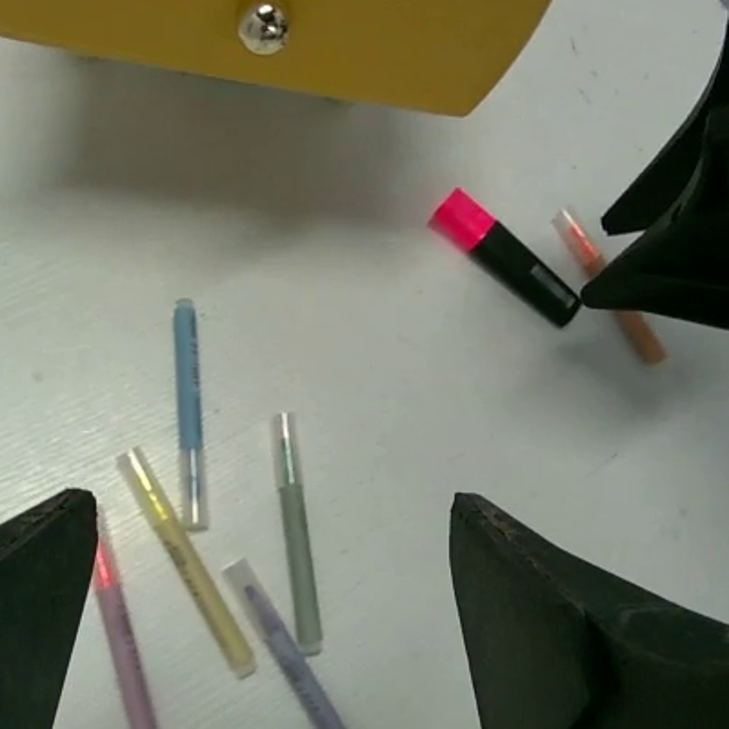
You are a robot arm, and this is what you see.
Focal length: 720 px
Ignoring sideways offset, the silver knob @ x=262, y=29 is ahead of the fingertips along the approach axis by 20.6 cm.
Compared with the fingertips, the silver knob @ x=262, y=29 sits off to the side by 0.9 cm left.
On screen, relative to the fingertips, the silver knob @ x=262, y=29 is higher.
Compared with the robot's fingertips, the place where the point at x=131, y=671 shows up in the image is lower.
